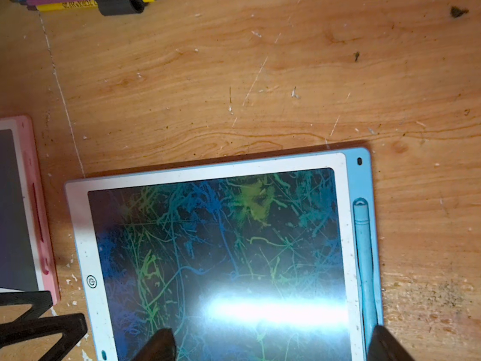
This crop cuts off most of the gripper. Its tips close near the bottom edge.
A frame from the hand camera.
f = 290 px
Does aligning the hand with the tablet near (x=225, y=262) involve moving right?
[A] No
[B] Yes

A

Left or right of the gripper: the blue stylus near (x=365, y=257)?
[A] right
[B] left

A

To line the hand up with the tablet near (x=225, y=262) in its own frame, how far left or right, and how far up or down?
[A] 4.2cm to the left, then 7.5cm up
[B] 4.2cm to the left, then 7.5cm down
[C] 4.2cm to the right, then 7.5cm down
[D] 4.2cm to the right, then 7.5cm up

B

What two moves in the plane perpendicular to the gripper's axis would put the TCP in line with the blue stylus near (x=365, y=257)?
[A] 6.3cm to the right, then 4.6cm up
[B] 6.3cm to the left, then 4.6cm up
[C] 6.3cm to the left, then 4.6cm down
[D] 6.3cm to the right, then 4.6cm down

D

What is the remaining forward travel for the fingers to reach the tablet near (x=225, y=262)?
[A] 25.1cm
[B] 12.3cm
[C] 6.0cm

B

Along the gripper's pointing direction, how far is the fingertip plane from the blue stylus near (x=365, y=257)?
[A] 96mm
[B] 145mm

A

